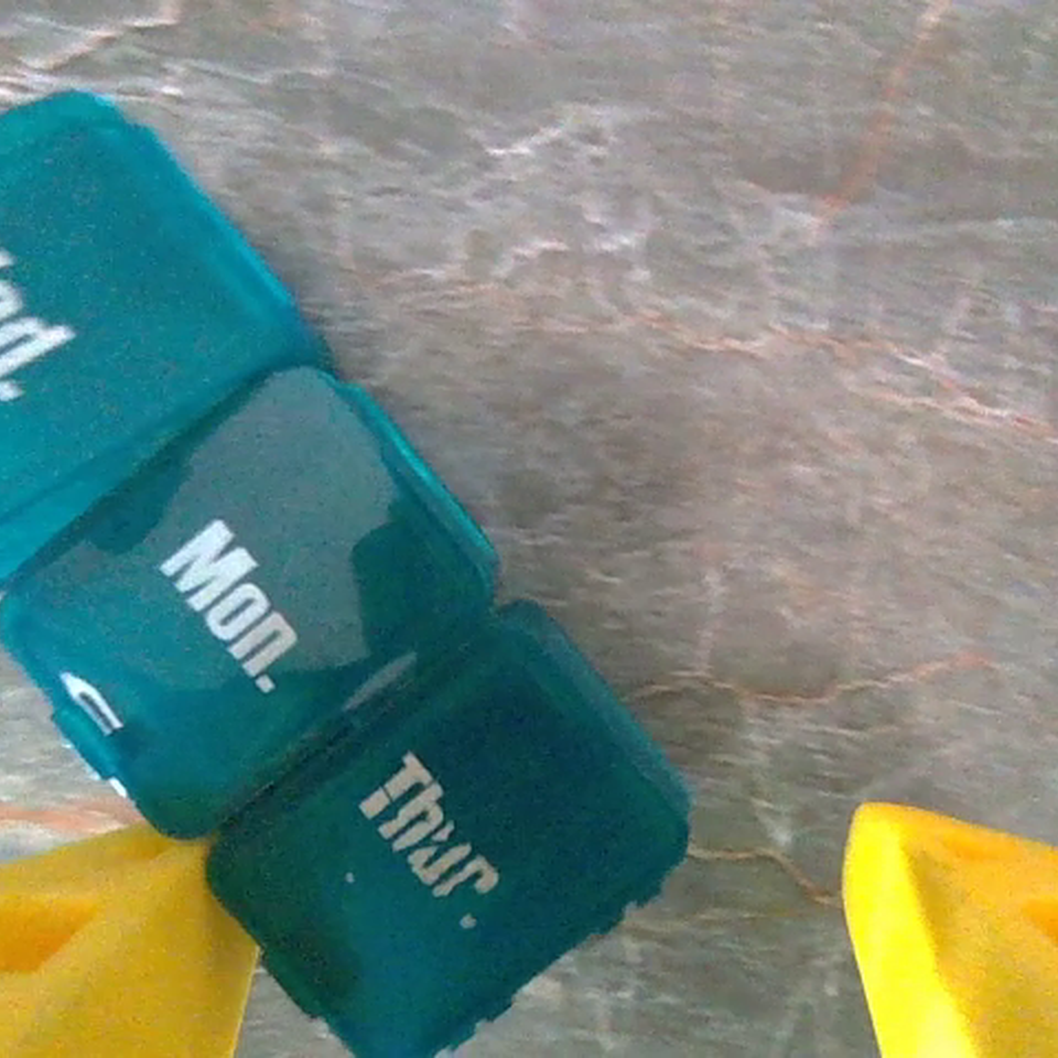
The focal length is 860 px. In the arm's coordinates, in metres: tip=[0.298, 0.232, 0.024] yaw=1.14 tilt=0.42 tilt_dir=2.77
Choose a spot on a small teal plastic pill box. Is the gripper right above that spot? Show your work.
Small teal plastic pill box: at (261, 596)
Where the gripper would land: (558, 845)
Gap right in the picture ≈ -0.026 m
Gap up in the picture ≈ 0.030 m
Picture right, in the arm's axes = (cos(yaw), sin(yaw)) = (cos(1.14), sin(1.14)) = (0.418, 0.909)
Picture up, in the arm's axes = (-sin(yaw), cos(yaw)) = (-0.909, 0.418)
Move = gap right · picture right + gap up · picture up = -0.026 · (0.418, 0.909) + 0.030 · (-0.909, 0.418) = (-0.038, -0.011) m
Target = tip + move = (0.298, 0.232) + (-0.038, -0.011) = (0.260, 0.221) m
Distance to move = √((-0.038)² + (-0.011)²) = 0.040 m
Lined up (within 0.02 m)? 0.040 ≥ 0.02, so no
